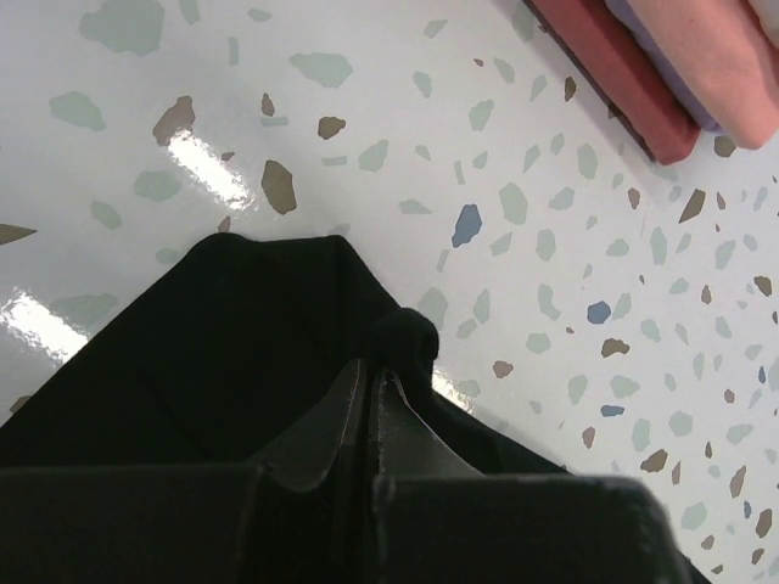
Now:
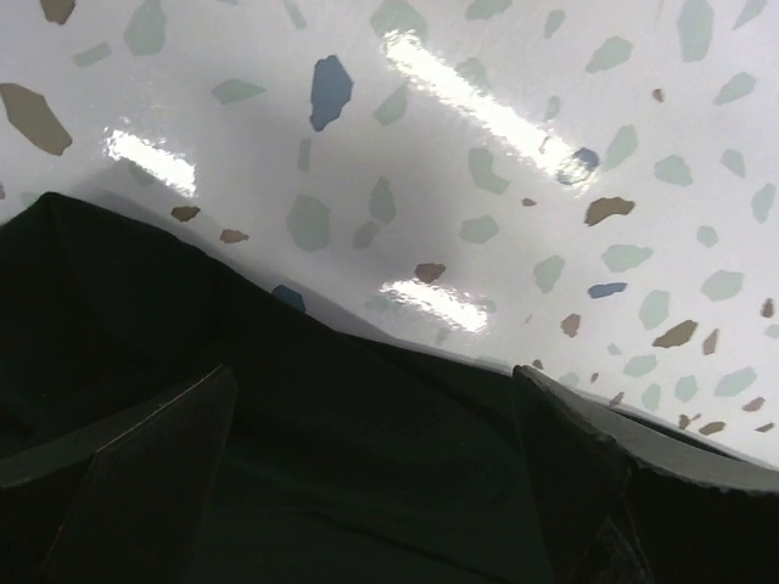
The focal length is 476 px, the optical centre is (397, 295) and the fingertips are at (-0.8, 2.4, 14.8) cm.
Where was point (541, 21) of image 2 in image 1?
[585, 219]
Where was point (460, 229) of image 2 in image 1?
[527, 339]
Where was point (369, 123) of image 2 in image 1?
[485, 251]
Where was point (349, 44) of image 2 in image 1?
[485, 201]
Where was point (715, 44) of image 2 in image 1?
[668, 258]
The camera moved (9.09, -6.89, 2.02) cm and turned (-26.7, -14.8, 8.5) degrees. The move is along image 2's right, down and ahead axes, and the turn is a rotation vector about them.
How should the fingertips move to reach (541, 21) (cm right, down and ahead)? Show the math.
Match in image 1: (585, 219)
Lens distortion: small
Without the rotation = (585, 219) rotated by (26.7, 14.8, -8.5) degrees = (785, -147)
Disparity in x = 785 - 541 = 244 px
Pixels from centre = 785 - 397 = 388 px
Depth = (focal length * move right - pixels from centre * move ahead) / disparity = (476 * 9.09 - 388 * 2.02) / 244 = (4326.84 - 783.76) / 244 = 3543.08 / 244 = 14.5 cm
Right of the camera ≈ 4.4 cm
Down from the camera ≈ -8.5 cm
From the fingertips = (right, down, depth) - fingertips = (4.4, -8.5, 14.5) - (-0.8, 2.4, 14.8) = (5.2, -10.9, -0.3) cm
Is that point where the fingertips would close? no
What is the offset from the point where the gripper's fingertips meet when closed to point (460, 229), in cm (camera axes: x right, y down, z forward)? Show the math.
Match in image 1: (527, 339)
Lens distortion: small
Without the rotation = (527, 339) rotated by (26.7, 14.8, -8.5) degrees = (681, 63)
Disparity in x = 681 - 460 = 221 px
Pixels from centre = 681 - 397 = 284 px
Depth = (focal length * move right - pixels from centre * move ahead) / disparity = (476 * 9.09 - 284 * 2.02) / 221 = (4326.84 - 573.68) / 221 = 3753.16 / 221 = 17.0 cm
Right of the camera = (x - centre x) * depth / focal length = (460 - 397) * 17.0 / 476 = 2.2 cm
Down from the camera = (y - centre y) * depth / focal length = (229 - 295) * 17.0 / 476 = -2.4 cm
From the fingertips = (right, down, depth) - fingertips = (2.2, -2.4, 17.0) - (-0.8, 2.4, 14.8) = (3.0, -4.8, 2.2) cm
Is that point where the fingertips would close? no
